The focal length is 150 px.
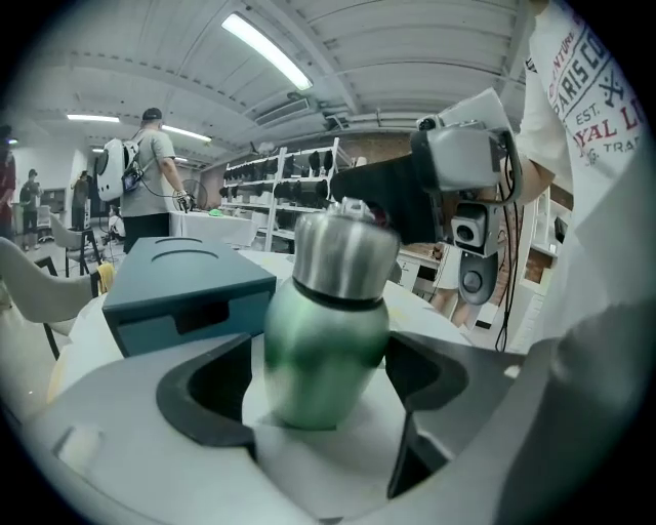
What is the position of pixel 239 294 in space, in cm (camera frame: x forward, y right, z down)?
(13.8, -8.3, 3.5)

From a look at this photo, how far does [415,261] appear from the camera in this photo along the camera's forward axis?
1625 millimetres

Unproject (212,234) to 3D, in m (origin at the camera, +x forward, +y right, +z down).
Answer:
(1.022, -0.854, -0.192)

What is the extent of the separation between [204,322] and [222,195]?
4163 mm

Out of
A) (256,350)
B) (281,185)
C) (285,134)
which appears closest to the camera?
(256,350)

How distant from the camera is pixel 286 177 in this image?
226.4 centimetres

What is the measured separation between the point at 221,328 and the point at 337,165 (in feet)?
9.111

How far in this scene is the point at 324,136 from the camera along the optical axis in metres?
2.537

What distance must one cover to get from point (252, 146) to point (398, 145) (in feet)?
9.482

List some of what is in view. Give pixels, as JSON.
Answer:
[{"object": "steel lid", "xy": [343, 255]}, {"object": "box", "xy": [173, 287]}, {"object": "travel cup", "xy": [325, 353]}]

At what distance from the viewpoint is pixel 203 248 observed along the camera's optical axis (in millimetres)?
207

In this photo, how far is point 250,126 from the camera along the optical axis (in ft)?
8.733

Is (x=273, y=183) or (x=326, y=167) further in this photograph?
(x=273, y=183)

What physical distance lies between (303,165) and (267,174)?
0.747m

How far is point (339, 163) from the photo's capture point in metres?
2.252

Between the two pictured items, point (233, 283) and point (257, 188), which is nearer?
point (233, 283)

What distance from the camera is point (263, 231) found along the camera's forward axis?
8.485 feet

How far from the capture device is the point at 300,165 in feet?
7.833
